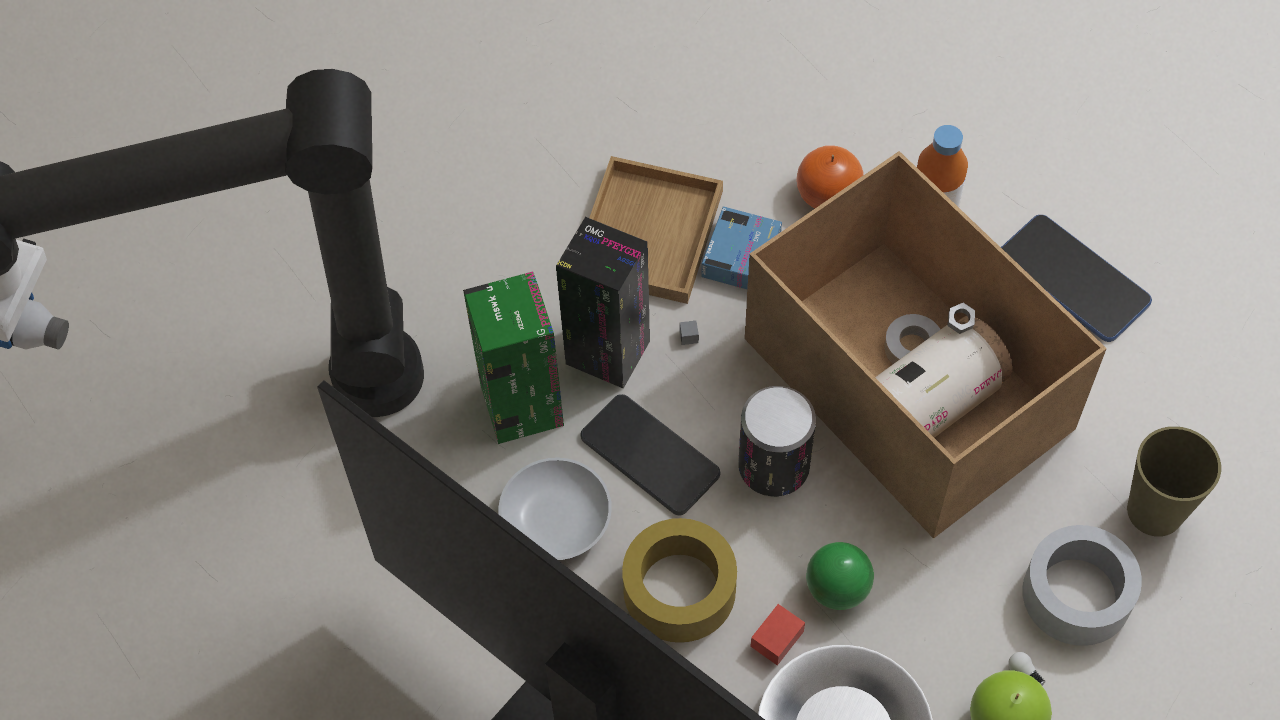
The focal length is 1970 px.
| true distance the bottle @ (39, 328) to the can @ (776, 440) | 0.7 metres |
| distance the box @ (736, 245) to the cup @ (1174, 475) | 0.5 metres |
